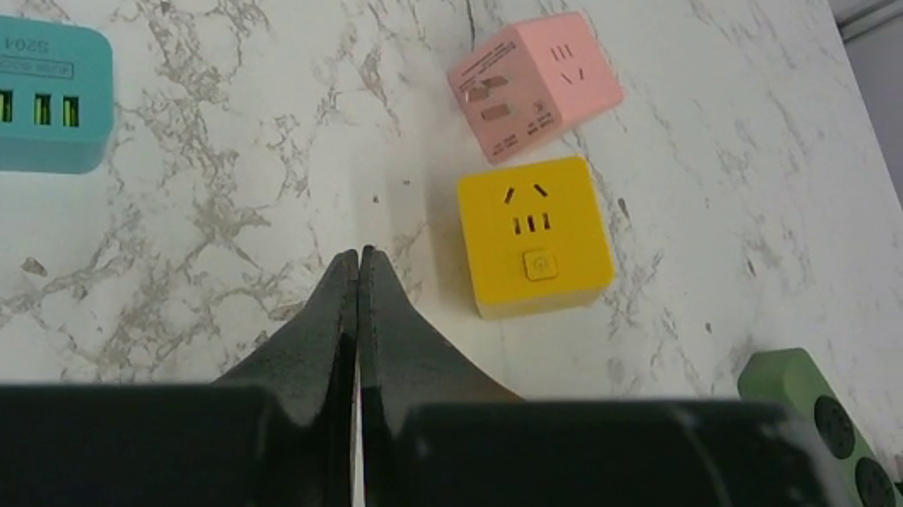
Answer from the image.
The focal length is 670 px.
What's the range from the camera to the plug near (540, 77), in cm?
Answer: 33.7 centimeters.
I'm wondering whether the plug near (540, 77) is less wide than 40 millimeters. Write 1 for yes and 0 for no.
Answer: 0
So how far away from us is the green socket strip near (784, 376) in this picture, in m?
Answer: 0.401 meters.
